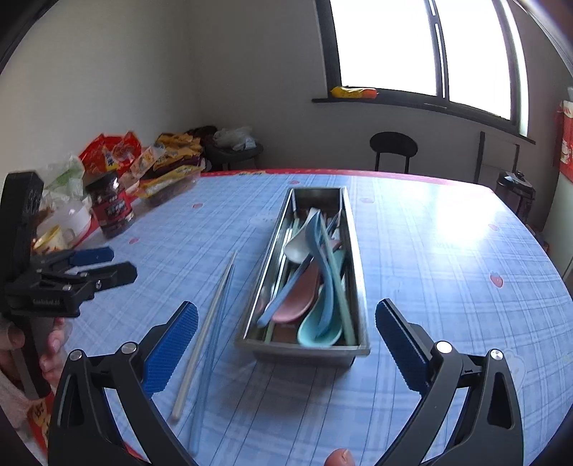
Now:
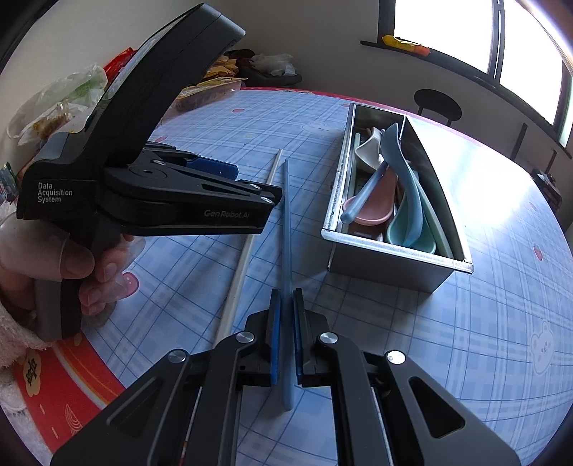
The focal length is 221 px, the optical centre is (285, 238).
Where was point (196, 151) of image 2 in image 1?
[161, 256]
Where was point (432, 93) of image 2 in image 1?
[386, 135]
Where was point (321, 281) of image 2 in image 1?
[252, 368]
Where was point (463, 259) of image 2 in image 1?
[361, 343]
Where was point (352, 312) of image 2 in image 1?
[275, 390]
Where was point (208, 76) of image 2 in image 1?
[175, 161]
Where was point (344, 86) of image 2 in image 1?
[303, 149]
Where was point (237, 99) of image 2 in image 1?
[198, 190]
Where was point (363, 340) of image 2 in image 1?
[284, 410]
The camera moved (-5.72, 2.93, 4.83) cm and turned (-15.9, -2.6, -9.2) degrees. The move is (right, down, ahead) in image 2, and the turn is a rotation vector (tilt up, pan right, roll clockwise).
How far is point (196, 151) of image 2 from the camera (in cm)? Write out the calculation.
In image 1: (161, 256)
Lens distortion: too large to triangulate
Depth by eye ≈ 26.7 cm
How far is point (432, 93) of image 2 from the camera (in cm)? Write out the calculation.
In image 1: (386, 135)
Lens distortion: too large to triangulate
Depth by eye ≈ 66.8 cm
